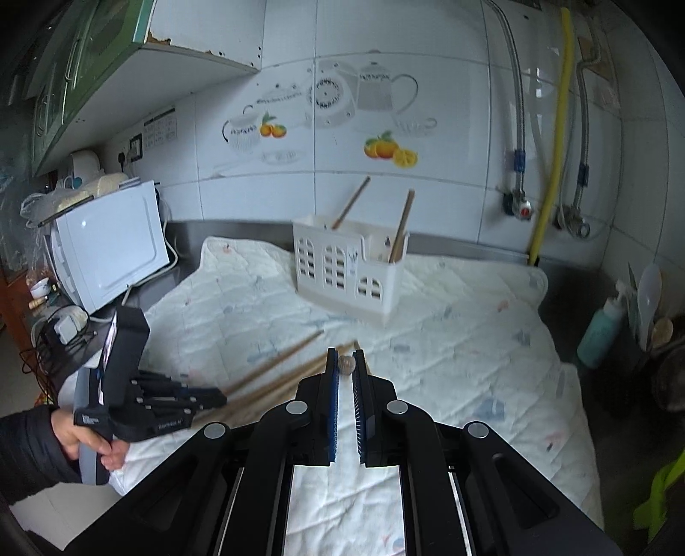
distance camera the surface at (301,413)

75 mm, roughly.

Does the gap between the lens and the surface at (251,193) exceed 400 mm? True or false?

true

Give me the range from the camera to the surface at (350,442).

It's 241 mm away.

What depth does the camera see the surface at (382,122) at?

Maybe 404 mm.

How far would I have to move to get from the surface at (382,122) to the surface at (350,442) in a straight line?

It comes to 494 mm.

